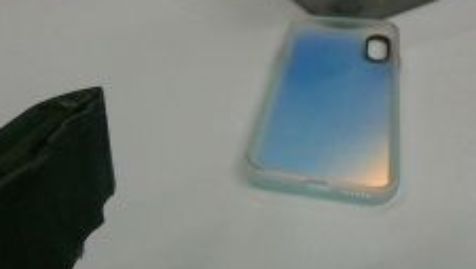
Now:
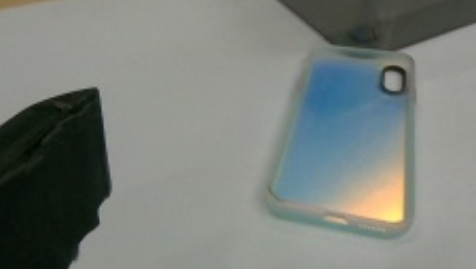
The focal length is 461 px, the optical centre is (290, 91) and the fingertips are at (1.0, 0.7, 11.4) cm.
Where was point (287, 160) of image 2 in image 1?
[267, 130]
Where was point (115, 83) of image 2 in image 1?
[91, 63]
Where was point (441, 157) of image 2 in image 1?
[427, 122]
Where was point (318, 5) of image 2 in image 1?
out of view
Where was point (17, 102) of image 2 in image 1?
out of view
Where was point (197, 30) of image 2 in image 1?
[175, 7]
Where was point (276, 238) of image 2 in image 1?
[256, 208]
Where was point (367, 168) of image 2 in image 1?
[351, 135]
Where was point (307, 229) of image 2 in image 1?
[290, 199]
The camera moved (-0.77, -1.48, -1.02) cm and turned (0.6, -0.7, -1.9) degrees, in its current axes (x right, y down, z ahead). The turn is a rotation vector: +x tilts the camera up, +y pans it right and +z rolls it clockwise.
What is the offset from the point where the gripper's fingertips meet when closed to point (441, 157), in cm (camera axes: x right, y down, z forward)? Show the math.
In image 1: (427, 122)
Lens distortion: small
Without the rotation = (427, 122) rotated by (-0.6, 0.7, 1.9) degrees = (432, 132)
Shift in y = 132 - 157 = -25 px
Pixels from centre = 132 - 91 = 41 px
Depth = (focal length * move down - pixels from centre * move ahead) / shift = (461 * (-1.48) - 41 * (-1.02)) / (-25) = (-682.28 - (-41.82)) / (-25) = -640.46 / (-25) = 25.6 cm
Right of the camera = (x - centre x) * depth / focal length = (441 - 290) * 25.6 / 461 = 8.4 cm
Down from the camera = (y - centre y) * depth / focal length = (157 - 91) * 25.6 / 461 = 3.7 cm
From the fingertips = (right, down, depth) - fingertips = (8.4, 3.7, 25.6) - (1.0, 0.7, 11.4) = (7.4, 3.0, 14.2) cm
Between the fingers? no
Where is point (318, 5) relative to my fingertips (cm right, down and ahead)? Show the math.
In image 1: out of view, so can't triangulate
Estimated depth ≈ 34.8 cm
Right of the camera = (x - centre x) * depth / focal length = (318 - 290) * 34.8 / 461 = 2.1 cm
Down from the camera = (y - centre y) * depth / focal length = (5 - 91) * 34.8 / 461 = -6.5 cm
From the fingertips = (right, down, depth) - fingertips = (2.1, -6.5, 34.8) - (1.0, 0.7, 11.4) = (1.1, -7.2, 23.4) cm
Between the fingers? no
